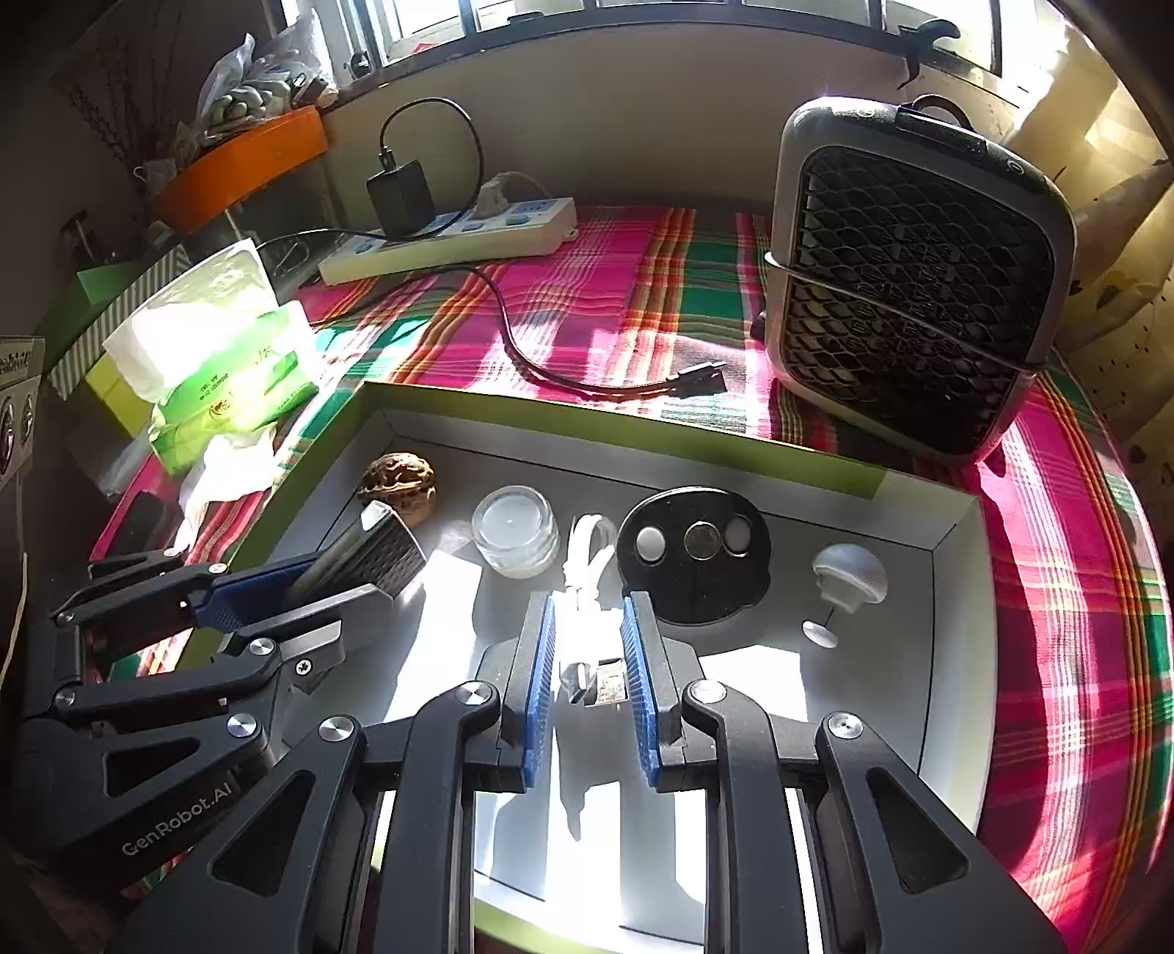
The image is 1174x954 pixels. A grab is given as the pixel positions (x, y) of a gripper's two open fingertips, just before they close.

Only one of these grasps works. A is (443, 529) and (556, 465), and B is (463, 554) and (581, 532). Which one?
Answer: B

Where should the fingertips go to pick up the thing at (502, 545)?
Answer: [[457, 570], [584, 510]]

